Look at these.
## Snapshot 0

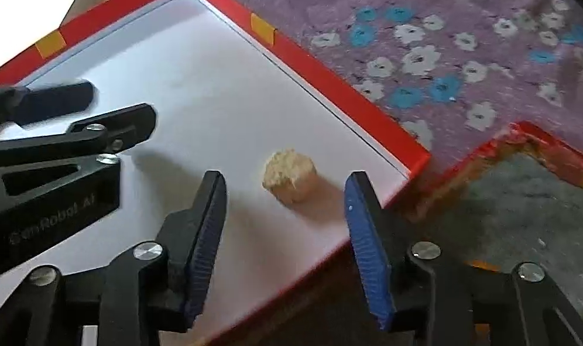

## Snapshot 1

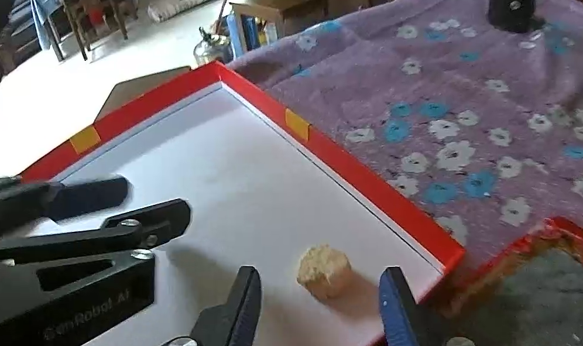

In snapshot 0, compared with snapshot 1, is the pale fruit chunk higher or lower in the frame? Higher
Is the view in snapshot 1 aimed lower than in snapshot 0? No
